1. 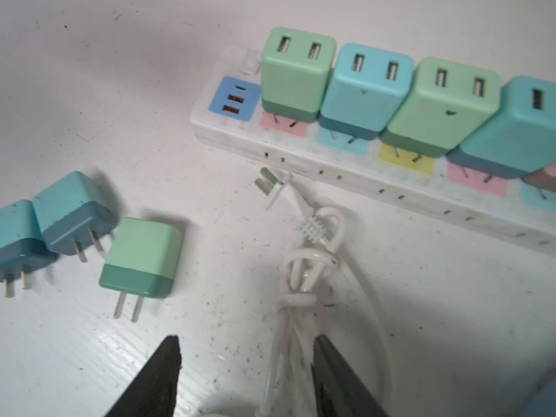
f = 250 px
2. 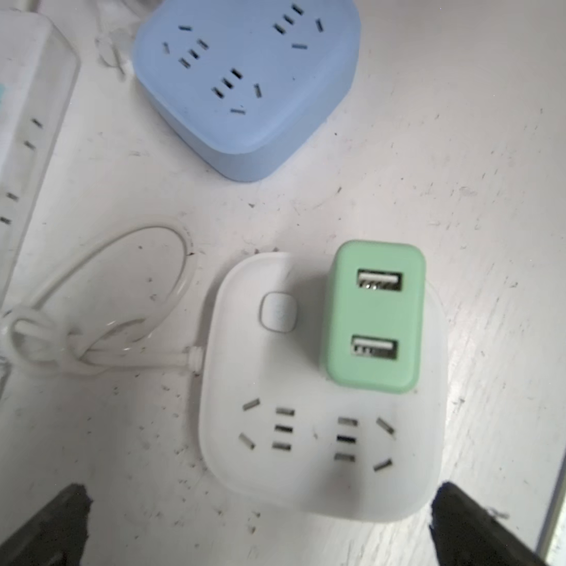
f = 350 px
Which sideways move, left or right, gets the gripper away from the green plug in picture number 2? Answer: Left.
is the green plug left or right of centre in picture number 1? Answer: Left.
